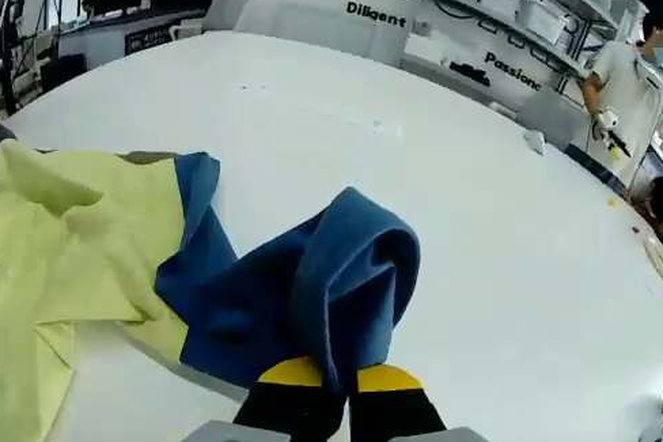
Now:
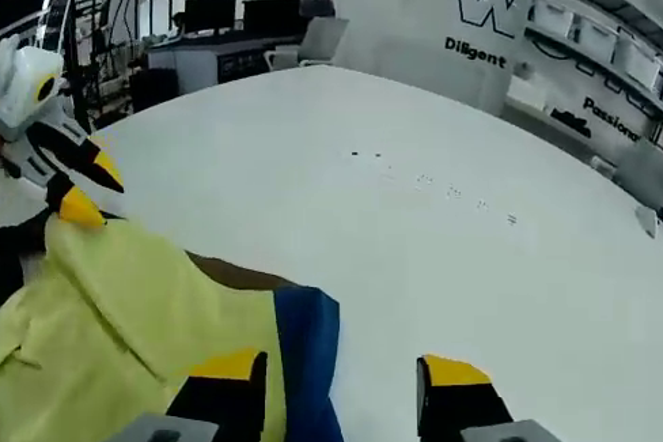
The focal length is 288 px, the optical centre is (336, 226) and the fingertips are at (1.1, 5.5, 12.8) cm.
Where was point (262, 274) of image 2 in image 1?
[164, 153]
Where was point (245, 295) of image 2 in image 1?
[153, 165]
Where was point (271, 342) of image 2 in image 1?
[173, 195]
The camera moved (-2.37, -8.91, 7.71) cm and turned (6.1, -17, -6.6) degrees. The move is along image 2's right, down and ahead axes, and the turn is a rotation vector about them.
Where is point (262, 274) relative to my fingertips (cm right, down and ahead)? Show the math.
Same point in image 1: (164, 153)
Lens distortion: too large to triangulate
Estimated depth ≈ 20.8 cm
Right of the camera ≈ -5.5 cm
Down from the camera ≈ 3.6 cm
Offset = (right, down, depth) − fingertips = (-5.5, 3.6, 20.8) − (1.1, 5.5, 12.8) = (-6.6, -1.9, 8.0) cm
Between the fingers? no
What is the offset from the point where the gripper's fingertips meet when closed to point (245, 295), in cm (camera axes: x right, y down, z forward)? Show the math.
Same point in image 1: (153, 165)
Lens distortion: too large to triangulate
Estimated depth ≈ 19.2 cm
Right of the camera ≈ -6.4 cm
Down from the camera ≈ 4.9 cm
Offset = (right, down, depth) − fingertips = (-6.4, 4.9, 19.2) − (1.1, 5.5, 12.8) = (-7.5, -0.6, 6.4) cm
Between the fingers? no
